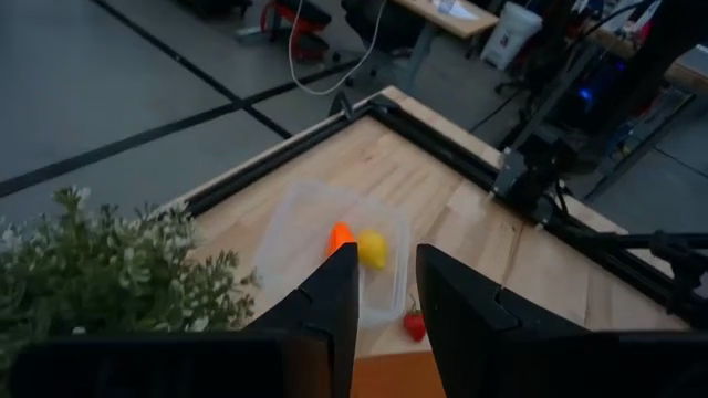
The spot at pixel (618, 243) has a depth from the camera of 0.66 m.
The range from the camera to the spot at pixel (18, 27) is 2.16 m.
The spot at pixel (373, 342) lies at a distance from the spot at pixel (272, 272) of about 0.15 m.
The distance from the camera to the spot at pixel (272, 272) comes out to 0.45 m.
